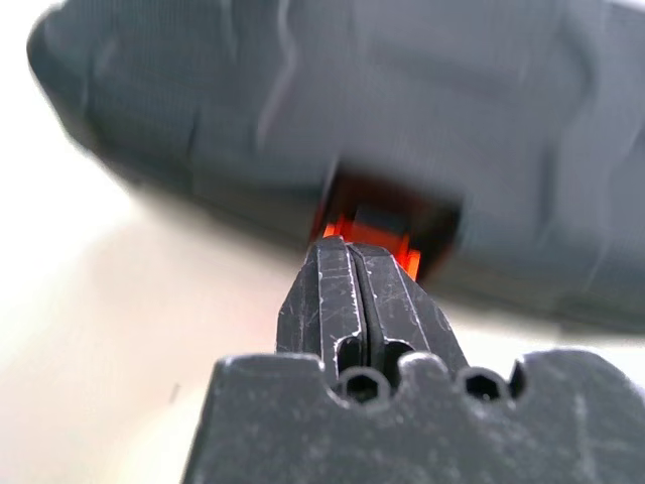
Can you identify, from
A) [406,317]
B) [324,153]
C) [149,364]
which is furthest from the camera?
[149,364]

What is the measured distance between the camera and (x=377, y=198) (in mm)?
102

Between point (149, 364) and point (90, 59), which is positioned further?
point (149, 364)

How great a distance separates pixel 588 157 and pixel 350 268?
0.082 m

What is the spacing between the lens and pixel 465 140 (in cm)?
10.5

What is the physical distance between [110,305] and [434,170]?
120mm

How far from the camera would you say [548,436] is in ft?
0.135

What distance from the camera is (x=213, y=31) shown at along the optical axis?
112mm

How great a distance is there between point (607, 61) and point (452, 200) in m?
0.078

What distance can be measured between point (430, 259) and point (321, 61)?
6.2 cm

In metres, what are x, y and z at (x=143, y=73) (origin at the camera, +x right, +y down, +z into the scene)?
(-0.046, -0.045, 0.105)

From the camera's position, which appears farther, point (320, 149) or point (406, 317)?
point (320, 149)

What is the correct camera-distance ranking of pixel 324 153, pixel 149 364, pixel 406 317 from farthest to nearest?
pixel 149 364, pixel 324 153, pixel 406 317

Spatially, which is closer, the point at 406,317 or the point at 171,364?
the point at 406,317

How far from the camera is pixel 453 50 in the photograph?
0.393 feet

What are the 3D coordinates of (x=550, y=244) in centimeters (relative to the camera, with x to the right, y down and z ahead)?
(6.0, 0.1, 10.1)

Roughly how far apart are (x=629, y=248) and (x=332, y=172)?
8.1 centimetres

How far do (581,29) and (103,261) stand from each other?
7.23 inches

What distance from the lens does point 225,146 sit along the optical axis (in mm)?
101

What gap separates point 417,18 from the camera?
12.3cm

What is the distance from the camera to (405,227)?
0.106 metres

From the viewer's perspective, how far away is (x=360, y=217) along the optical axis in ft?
0.350

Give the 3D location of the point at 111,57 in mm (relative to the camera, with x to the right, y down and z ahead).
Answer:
(-55, -49, 105)
